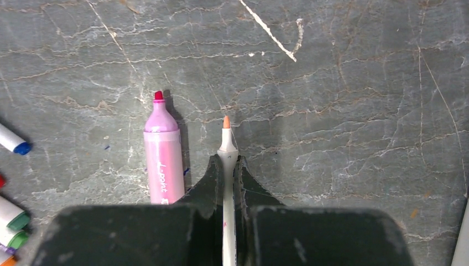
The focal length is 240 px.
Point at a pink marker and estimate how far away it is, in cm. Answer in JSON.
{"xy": [163, 160], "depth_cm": 15.4}
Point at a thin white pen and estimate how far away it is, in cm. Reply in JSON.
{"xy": [227, 147], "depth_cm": 14.0}
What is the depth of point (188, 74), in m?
0.15
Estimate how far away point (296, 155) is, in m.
0.16
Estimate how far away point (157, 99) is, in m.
0.15
